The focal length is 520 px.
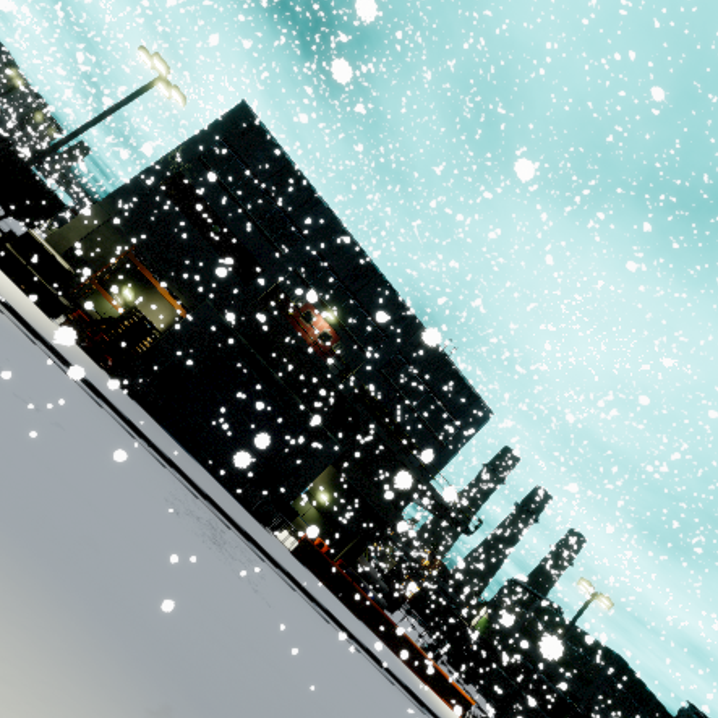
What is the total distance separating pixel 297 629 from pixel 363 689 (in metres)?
2.98

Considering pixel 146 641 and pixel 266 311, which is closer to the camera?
pixel 146 641

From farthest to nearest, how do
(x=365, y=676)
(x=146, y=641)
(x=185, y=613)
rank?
(x=365, y=676) → (x=185, y=613) → (x=146, y=641)

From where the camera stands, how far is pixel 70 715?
4861 mm

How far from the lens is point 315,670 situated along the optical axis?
41.1 feet

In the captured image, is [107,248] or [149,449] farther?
[107,248]

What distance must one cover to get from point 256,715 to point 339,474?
80.7 feet

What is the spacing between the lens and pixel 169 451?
62.2ft

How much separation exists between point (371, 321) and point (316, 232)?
636 cm

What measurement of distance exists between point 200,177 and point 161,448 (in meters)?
18.5

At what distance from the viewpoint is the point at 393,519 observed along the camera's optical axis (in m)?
31.8

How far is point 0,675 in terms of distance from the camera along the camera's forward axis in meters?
4.61

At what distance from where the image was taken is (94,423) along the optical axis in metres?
14.7

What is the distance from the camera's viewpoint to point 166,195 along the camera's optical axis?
30.2 meters

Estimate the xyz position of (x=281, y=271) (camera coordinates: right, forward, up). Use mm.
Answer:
(-4508, 31594, 5154)

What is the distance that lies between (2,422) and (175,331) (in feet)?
43.1

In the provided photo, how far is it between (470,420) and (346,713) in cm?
2402

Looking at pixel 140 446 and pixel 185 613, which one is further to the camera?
pixel 140 446

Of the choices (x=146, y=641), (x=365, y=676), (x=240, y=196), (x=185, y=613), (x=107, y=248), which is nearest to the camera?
(x=146, y=641)

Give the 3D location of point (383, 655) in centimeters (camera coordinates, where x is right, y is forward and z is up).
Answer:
(107, 2136, -1257)

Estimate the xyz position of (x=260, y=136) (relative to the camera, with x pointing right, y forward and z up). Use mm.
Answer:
(-5672, 31698, 12982)

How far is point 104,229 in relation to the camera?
29.3m

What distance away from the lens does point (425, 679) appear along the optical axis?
2494 centimetres
